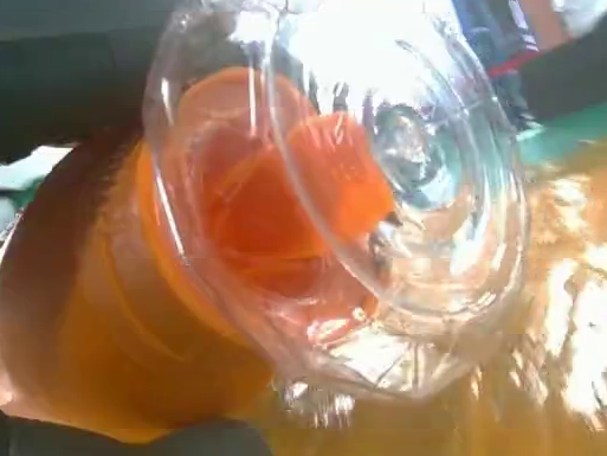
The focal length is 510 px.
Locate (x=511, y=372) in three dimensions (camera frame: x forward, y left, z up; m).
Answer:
(0.182, -0.074, -0.052)

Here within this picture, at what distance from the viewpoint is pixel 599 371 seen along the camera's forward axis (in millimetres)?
165

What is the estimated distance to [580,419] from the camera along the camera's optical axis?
14.9cm

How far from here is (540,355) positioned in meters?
0.185

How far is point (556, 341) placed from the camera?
18.9 centimetres

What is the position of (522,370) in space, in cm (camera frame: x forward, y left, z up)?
(18.1, -7.8, -5.1)

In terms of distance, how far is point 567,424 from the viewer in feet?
0.490

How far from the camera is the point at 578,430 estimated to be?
0.146 meters

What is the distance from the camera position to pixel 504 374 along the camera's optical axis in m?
0.183

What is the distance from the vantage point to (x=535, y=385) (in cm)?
17.1

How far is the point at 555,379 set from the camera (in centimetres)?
17.0
